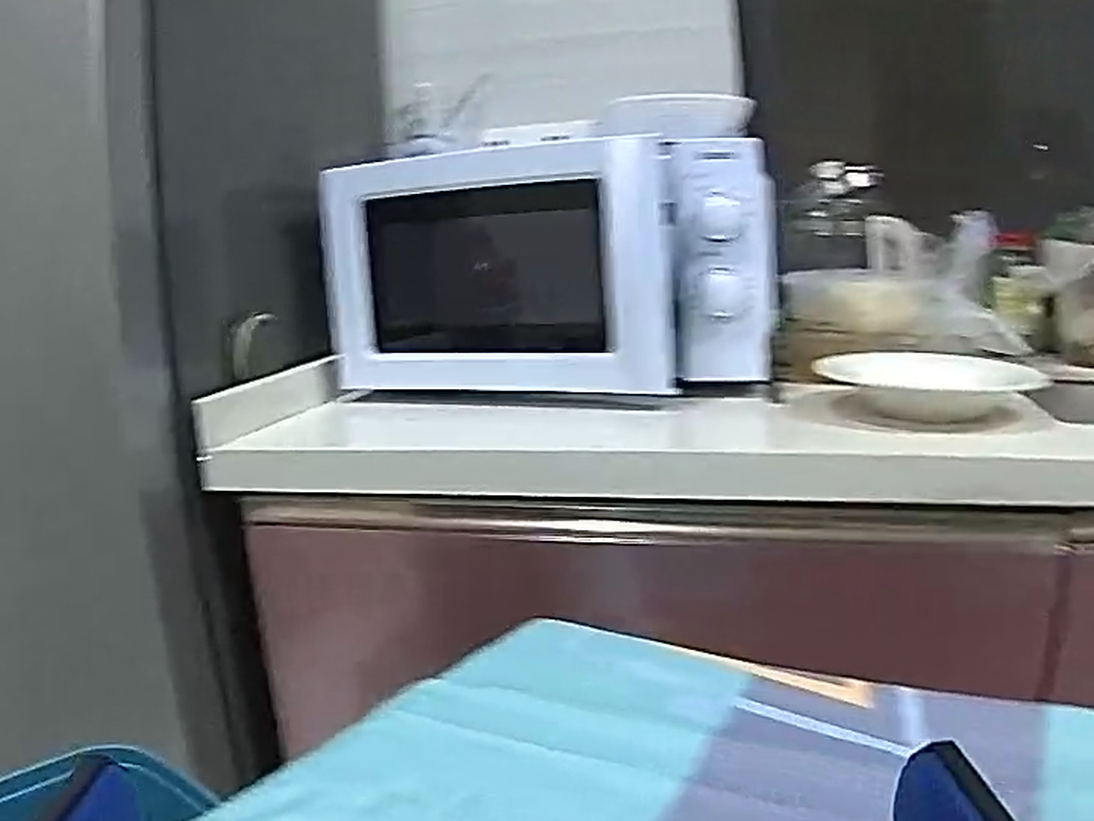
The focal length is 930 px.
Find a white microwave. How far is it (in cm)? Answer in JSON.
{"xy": [544, 265], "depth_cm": 86.3}
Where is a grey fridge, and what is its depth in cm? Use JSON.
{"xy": [21, 61], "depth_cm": 72.1}
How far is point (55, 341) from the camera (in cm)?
79.6
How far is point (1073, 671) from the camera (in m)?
0.652
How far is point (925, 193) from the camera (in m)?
1.232
